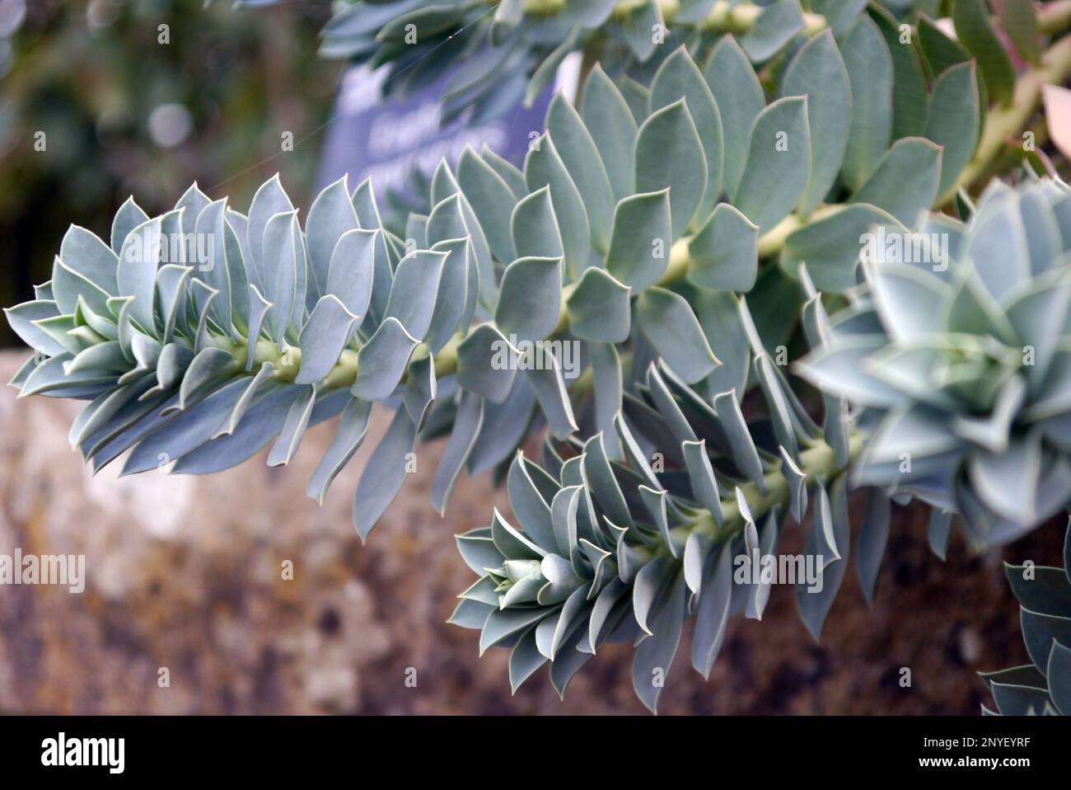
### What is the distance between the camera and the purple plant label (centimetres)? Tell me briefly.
Looks like 58.2 cm.

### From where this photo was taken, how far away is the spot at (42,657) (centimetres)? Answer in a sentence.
It's 75.1 cm away.

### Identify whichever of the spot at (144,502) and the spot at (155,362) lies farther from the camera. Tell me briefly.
The spot at (144,502), I'd say.

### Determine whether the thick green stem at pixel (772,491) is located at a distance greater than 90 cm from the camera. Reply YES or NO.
NO

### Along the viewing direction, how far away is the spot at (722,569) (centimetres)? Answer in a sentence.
I'd say 34.1 cm.

